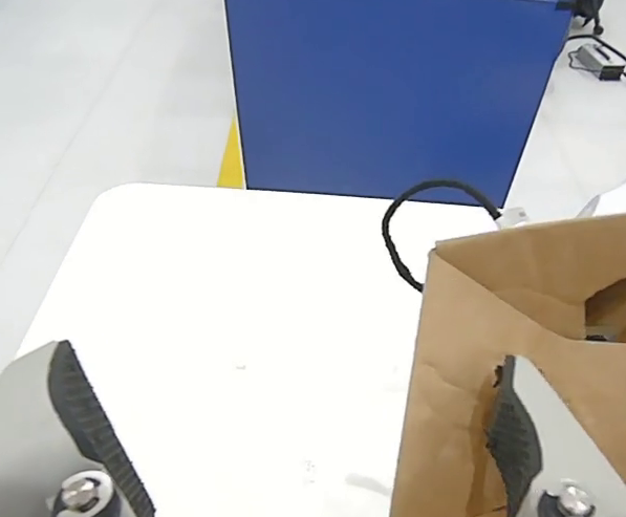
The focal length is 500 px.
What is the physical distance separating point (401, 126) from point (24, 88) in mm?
1987

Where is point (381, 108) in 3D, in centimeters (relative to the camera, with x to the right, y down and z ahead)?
(14.1, -30.2, 110.0)

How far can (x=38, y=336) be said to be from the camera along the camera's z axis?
545 millimetres

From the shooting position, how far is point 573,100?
2469 millimetres

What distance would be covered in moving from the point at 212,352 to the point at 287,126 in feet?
2.33

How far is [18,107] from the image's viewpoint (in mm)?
2288

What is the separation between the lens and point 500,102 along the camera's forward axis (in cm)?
107.5

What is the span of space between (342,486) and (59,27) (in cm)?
309.8

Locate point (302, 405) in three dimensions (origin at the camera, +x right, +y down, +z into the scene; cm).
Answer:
(-1.1, 14.4, 48.4)

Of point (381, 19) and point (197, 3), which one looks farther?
point (197, 3)

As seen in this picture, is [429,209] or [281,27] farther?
[281,27]

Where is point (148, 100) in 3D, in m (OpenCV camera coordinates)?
(-0.700, -0.664, 2.356)

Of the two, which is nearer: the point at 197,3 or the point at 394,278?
the point at 394,278

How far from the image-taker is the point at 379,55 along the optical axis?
1031 mm

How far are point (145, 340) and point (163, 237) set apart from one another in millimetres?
162

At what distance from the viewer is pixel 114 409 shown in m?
0.48

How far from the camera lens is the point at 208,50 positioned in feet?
8.89

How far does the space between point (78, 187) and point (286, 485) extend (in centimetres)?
173.7

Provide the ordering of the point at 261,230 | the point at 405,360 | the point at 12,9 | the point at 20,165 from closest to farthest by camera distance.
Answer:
the point at 405,360
the point at 261,230
the point at 20,165
the point at 12,9

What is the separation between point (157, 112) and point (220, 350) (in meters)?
1.95

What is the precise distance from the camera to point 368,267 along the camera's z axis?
0.63m

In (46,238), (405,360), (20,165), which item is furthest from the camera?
(20,165)

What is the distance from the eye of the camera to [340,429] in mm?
465
